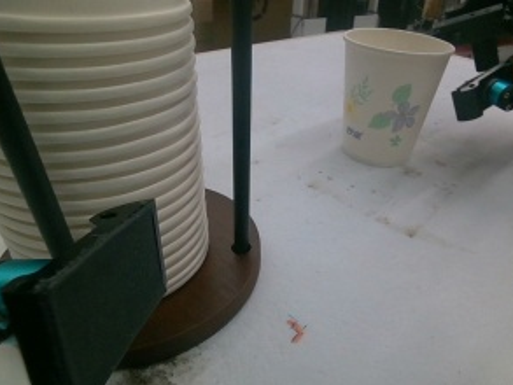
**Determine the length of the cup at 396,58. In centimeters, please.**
I make the cup at 396,58 about 9.8 cm.

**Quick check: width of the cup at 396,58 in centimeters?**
Somewhere near 5.5 cm.

